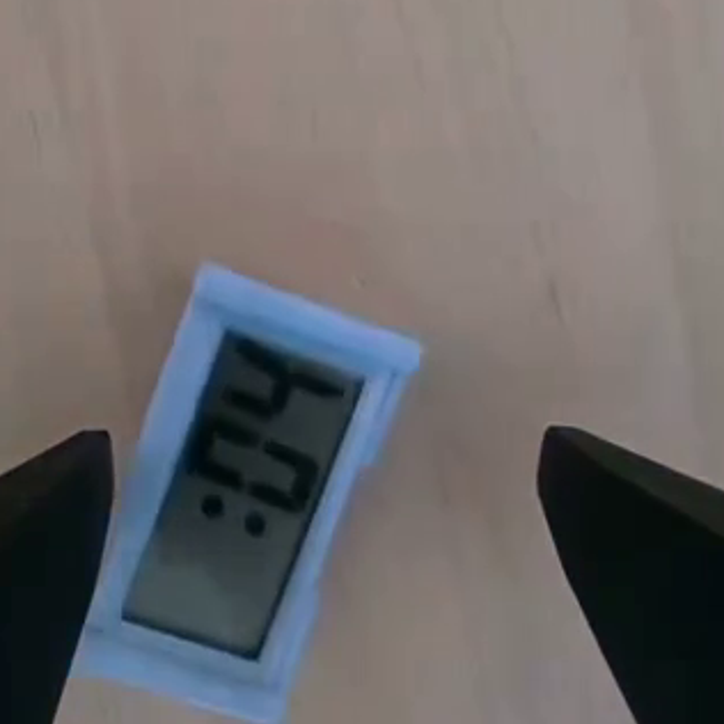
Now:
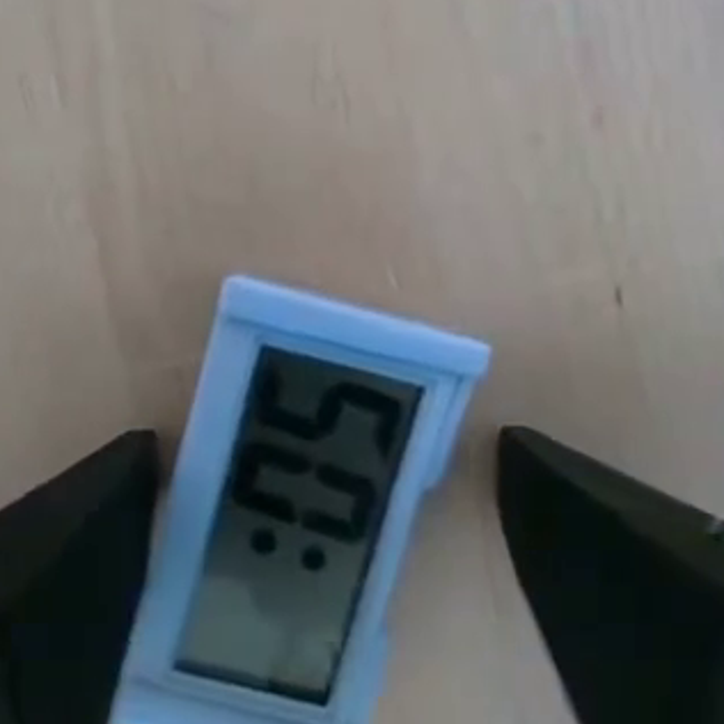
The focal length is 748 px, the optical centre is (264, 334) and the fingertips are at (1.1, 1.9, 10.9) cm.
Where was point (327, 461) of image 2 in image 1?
[275, 438]
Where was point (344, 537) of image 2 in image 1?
[286, 507]
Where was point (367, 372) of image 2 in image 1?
[316, 361]
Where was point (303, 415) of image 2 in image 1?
[258, 395]
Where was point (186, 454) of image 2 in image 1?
[151, 422]
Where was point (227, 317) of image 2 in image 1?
[198, 300]
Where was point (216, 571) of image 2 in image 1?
[168, 531]
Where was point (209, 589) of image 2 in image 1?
[160, 548]
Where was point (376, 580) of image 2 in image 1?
[311, 548]
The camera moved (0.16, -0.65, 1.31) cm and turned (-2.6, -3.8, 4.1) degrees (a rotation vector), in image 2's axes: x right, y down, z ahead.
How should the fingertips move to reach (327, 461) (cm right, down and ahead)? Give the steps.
In image 1: (275, 438)
Lens distortion: small
Corrected for the turn = (275, 438) rotated by (2.6, 3.8, -4.1) degrees = (331, 401)
Parallax in y = 401 - 461 = -60 px
Pixels from centre = 401 - 334 = 67 px
Depth = (focal length * move down - pixels from centre * move ahead) / parallax = (748 * (-0.65) - 67 * 1.31) / (-60) = (-486.2 - 87.77) / (-60) = -573.97 / (-60) = 9.6 cm
Right of the camera = (x - centre x) * depth / focal length = (327 - 264) * 9.6 / 748 = 0.8 cm
Down from the camera = (y - centre y) * depth / focal length = (461 - 334) * 9.6 / 748 = 1.6 cm
Offset = (right, down, depth) - fingertips = (0.8, 1.6, 9.6) - (1.1, 1.9, 10.9) = (-0.3, -0.3, -1.3) cm
Between the fingers? yes
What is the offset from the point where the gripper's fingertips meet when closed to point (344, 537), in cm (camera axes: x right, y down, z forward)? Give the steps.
In image 1: (286, 507)
Lens distortion: small
Corrected for the turn = (286, 507) rotated by (2.6, 3.8, -4.1) degrees = (346, 469)
Parallax in y = 469 - 537 = -68 px
Pixels from centre = 469 - 334 = 135 px
Depth = (focal length * move down - pixels from centre * move ahead) / parallax = (748 * (-0.65) - 135 * 1.31) / (-68) = (-486.2 - 176.85) / (-68) = -663.05 / (-68) = 9.8 cm
Right of the camera = (x - centre x) * depth / focal length = (344 - 264) * 9.8 / 748 = 1.0 cm
Down from the camera = (y - centre y) * depth / focal length = (537 - 334) * 9.8 / 748 = 2.7 cm
Offset = (right, down, depth) - fingertips = (1.0, 2.7, 9.8) - (1.1, 1.9, 10.9) = (-0.1, 0.8, -1.1) cm
Between the fingers? yes
